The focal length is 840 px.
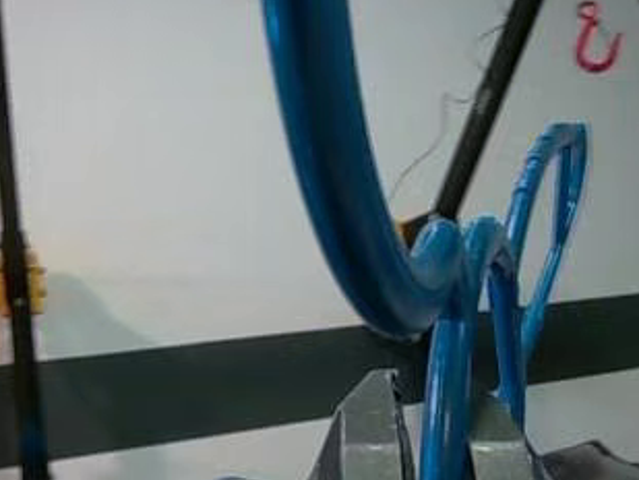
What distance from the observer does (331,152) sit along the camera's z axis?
0.057 m

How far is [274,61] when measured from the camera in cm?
5.8

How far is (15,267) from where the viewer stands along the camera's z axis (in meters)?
1.602

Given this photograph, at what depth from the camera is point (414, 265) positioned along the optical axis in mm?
68

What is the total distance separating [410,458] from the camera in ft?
0.264

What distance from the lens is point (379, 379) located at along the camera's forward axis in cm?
9.1

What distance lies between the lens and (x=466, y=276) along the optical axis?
0.077 meters

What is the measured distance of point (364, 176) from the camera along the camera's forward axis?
58 millimetres

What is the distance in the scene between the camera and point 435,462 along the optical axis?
77 mm
